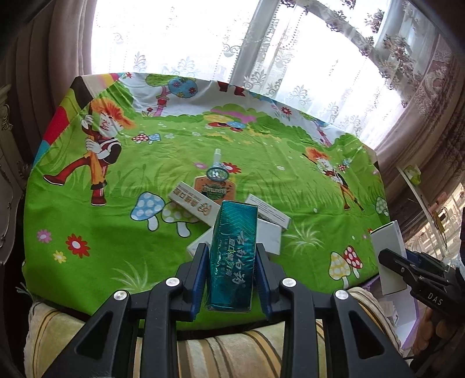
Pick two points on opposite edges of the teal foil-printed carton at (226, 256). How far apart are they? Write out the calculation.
True span ≈ 2.6 cm
Opposite edges: (209, 255), (255, 258)
Apparent span = √((255 − 209)² + (258 − 255)²) = 46 px
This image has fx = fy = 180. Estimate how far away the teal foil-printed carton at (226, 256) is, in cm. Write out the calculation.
Distance from the camera = focal length × true span / apparent span = 180 × 2.6 / 46 = 10.2 cm
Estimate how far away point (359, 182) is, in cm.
46.5
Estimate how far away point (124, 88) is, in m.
0.36
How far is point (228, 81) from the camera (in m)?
0.60
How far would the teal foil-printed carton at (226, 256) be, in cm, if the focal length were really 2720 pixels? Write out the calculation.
Distance from the camera = focal length × true span / apparent span = 2720 × 2.6 / 46 = 153.7 cm
